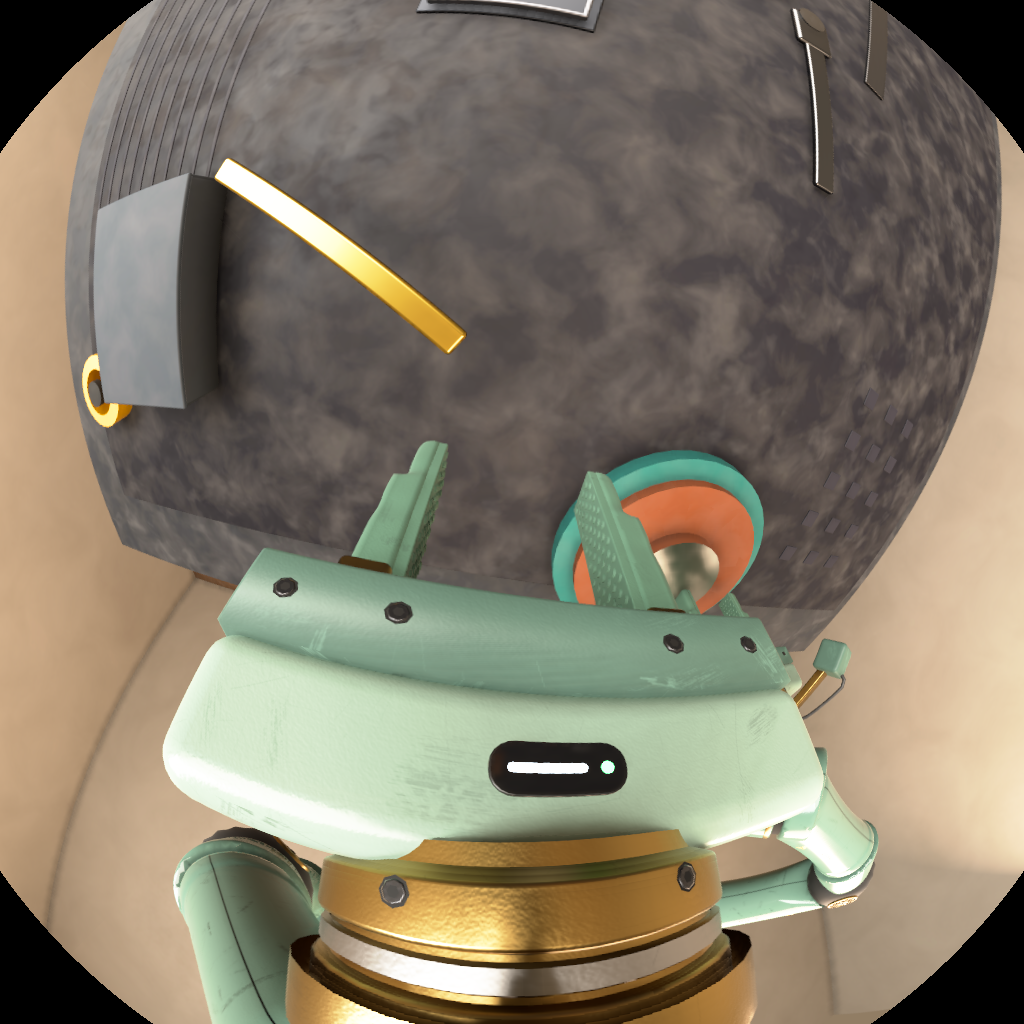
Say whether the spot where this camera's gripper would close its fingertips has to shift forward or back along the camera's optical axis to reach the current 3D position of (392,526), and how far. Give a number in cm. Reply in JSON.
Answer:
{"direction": "back", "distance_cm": 5.8}

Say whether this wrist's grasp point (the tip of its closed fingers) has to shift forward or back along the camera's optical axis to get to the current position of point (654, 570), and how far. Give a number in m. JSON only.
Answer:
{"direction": "back", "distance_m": 0.049}

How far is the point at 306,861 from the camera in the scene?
275mm

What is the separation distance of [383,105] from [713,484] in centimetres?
42.6

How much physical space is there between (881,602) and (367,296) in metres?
2.03

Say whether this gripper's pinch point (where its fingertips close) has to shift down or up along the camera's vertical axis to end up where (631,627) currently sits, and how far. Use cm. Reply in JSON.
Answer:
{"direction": "down", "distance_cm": 3.5}

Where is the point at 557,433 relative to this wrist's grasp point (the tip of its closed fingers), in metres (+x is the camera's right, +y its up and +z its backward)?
(0.037, 0.052, -0.158)

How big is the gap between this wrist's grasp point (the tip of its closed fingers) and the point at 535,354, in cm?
16.2

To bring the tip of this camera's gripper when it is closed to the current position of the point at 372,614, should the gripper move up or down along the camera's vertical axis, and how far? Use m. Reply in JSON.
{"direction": "down", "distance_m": 0.030}

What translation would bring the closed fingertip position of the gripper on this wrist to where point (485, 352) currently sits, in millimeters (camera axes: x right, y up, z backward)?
(-21, 108, -119)

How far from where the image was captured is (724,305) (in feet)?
0.79

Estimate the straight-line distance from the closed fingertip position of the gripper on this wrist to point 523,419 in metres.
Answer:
0.16

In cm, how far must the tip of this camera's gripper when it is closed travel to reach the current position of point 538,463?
17.7

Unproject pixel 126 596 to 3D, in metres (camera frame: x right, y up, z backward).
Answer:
(-1.681, -0.368, -0.995)

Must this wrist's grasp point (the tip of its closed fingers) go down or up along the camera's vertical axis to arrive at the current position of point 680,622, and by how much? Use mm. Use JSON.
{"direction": "down", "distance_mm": 36}

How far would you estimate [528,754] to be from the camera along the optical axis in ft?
0.14

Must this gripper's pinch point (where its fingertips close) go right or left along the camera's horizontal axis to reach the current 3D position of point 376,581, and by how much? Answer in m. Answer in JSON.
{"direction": "left", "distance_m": 0.025}

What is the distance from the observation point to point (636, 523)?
12.2 cm

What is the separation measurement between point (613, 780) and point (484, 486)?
1.006 feet

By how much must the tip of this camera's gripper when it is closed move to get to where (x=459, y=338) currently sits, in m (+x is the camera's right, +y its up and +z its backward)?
(-0.031, 0.085, -0.045)
